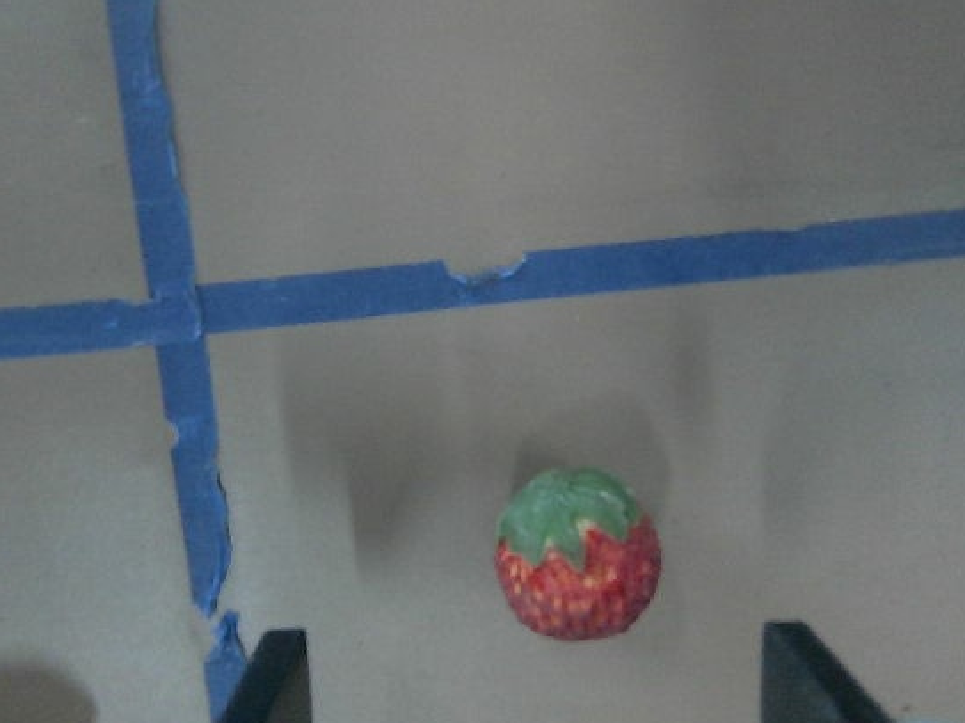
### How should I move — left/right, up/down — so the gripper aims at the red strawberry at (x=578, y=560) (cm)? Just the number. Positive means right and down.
(0.8, -2.1)

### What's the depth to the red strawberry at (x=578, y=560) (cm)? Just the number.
15.0

